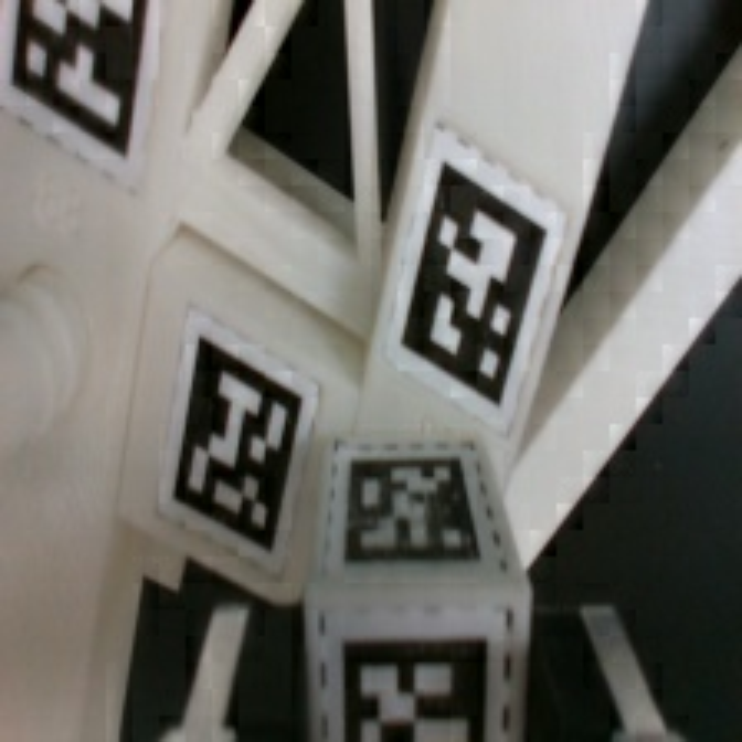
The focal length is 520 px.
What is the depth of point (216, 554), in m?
0.10
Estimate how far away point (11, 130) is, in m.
0.09
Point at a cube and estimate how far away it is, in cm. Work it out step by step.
Position in the image: (419, 611)
Endpoints: (309, 591), (528, 591)
Apparent size = 528 - 309 = 219 px
Physical size ≈ 2.8 cm
Depth = focal length * physical size / apparent size = 520 * 2.8 / 219 = 6.6 cm
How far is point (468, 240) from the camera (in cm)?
9.1
